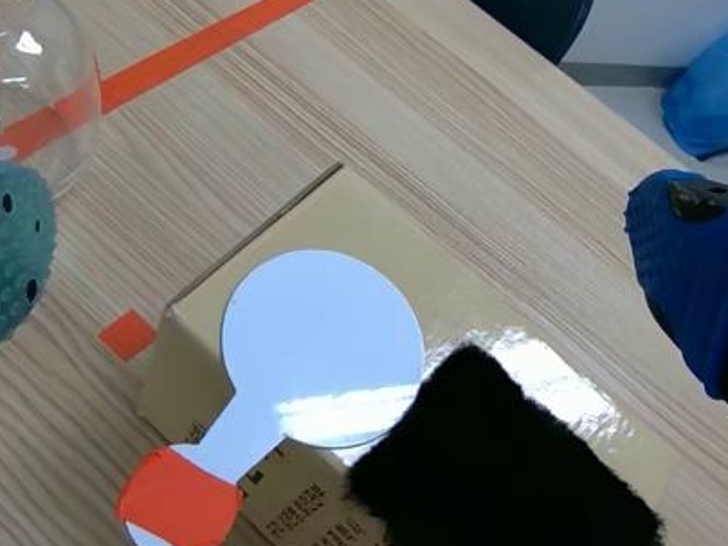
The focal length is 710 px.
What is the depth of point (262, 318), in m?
0.23
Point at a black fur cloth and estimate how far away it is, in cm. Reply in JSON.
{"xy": [512, 492], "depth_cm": 22.1}
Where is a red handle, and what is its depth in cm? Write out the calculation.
Location: (181, 501)
Edges: (130, 475), (230, 529)
Apparent size = sqrt((230 - 130)^2 + (529 - 475)^2) = 114 px
Actual size ≈ 3.1 cm
Depth = focal length * actual size / apparent size = 710 * 3.1 / 114 = 19.3 cm
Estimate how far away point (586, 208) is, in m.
0.48
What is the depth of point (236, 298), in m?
0.23
